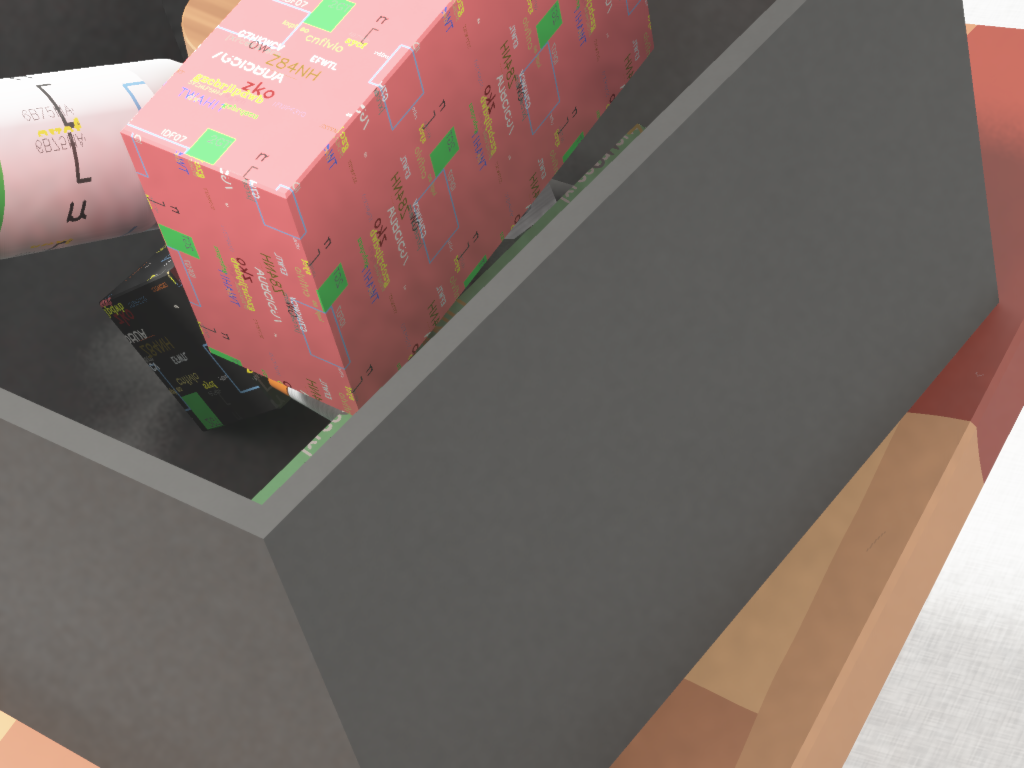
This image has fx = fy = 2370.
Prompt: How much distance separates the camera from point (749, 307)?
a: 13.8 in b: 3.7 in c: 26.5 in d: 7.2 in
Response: c

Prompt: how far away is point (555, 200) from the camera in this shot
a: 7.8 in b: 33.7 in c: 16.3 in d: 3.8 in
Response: b

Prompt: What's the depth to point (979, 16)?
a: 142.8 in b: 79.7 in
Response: b

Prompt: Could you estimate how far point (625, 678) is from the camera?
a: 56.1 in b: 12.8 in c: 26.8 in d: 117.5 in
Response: c

